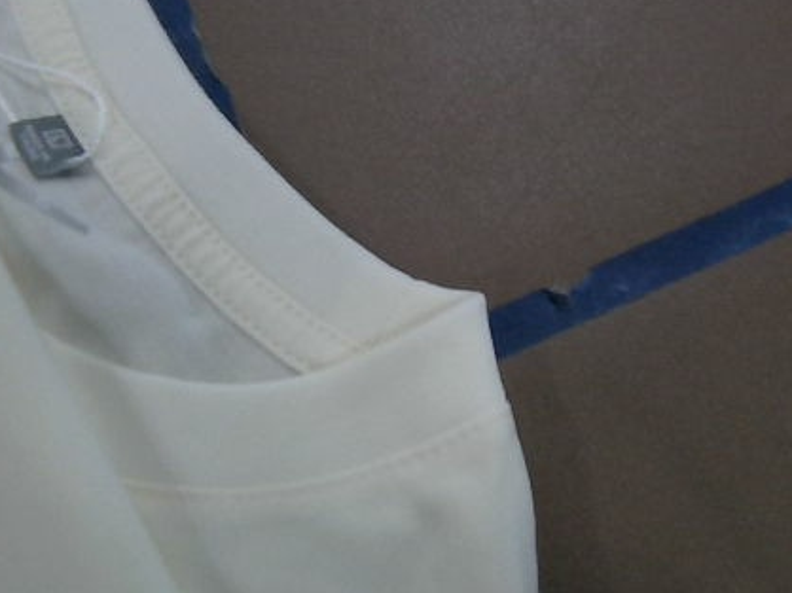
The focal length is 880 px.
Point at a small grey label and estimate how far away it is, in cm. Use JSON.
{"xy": [50, 150], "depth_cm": 19.4}
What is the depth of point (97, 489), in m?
0.167
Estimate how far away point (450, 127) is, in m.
0.192
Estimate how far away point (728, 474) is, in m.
0.168
